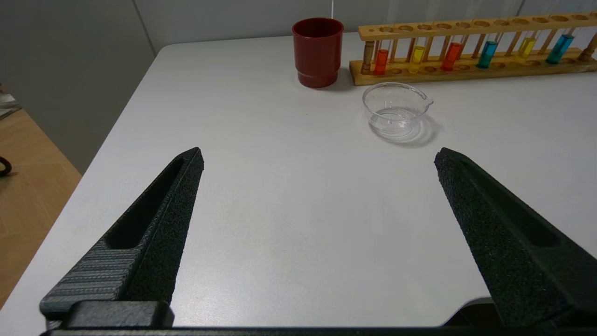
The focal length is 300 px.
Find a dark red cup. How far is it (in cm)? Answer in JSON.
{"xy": [318, 66], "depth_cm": 47.8}
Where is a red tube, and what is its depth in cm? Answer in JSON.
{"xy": [382, 54], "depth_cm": 48.8}
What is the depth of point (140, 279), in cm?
7.2
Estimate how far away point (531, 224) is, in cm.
8.2
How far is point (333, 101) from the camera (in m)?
0.480
